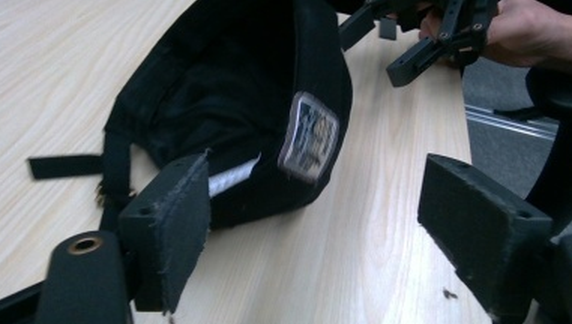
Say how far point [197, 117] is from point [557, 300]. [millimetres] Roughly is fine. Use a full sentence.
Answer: In the real scene, point [197, 117] and point [557, 300] are separated by 231 millimetres, point to point.
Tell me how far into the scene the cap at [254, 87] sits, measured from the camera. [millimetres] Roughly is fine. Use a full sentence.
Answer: In this image, the depth of the cap at [254, 87] is roughly 253 millimetres.
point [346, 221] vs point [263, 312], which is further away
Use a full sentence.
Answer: In terms of distance to the camera, between point [346, 221] and point [263, 312] the larger belongs to point [346, 221].
